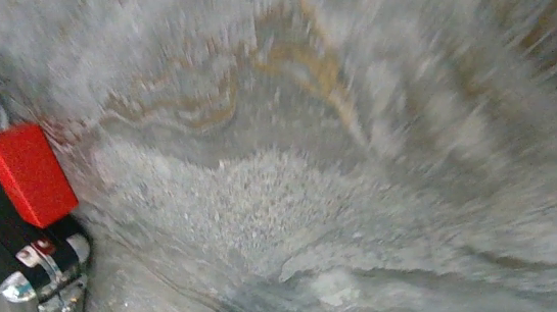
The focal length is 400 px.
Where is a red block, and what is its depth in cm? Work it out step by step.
Location: (17, 152)
Opposite edges: (5, 130), (59, 219)
Span in pixels = √((59 - 5)² + (219 - 130)²) = 104 px
Real span ≈ 6.3 cm
Depth = focal length · real span / span in pixels = 400 · 6.3 / 104 = 24.2 cm
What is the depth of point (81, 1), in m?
0.157
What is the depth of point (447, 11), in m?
0.084
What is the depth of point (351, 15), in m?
0.096
